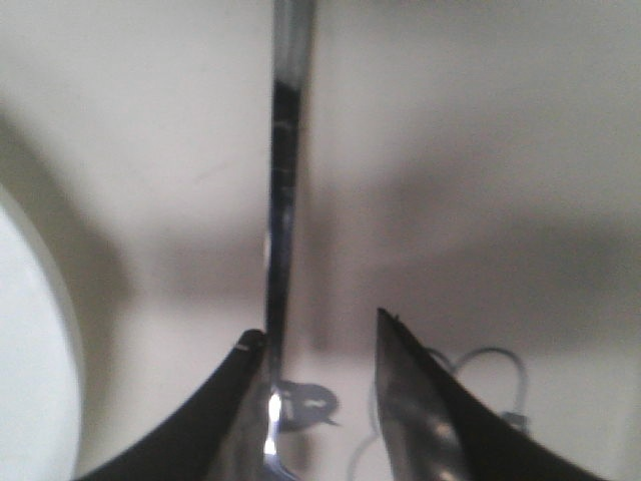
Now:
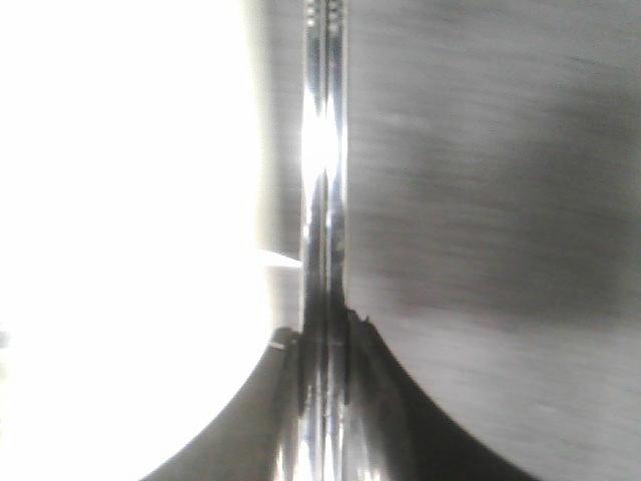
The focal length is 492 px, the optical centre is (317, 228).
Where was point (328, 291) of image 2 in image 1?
moved
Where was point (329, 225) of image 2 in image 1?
moved
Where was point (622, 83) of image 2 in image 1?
out of view
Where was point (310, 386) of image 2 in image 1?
moved
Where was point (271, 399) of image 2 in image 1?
on the gripper
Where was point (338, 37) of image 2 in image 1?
moved
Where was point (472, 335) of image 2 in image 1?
out of view
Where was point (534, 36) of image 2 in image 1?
out of view
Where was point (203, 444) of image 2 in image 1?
on the gripper
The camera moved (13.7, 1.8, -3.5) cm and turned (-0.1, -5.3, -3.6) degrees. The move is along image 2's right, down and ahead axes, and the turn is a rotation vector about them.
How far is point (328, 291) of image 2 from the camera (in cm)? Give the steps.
Same point in image 1: it moved, so can't triangulate
Estimated depth ≈ 10.6 cm
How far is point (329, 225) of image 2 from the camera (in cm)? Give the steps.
Same point in image 1: it moved, so can't triangulate
Estimated depth ≈ 10.3 cm
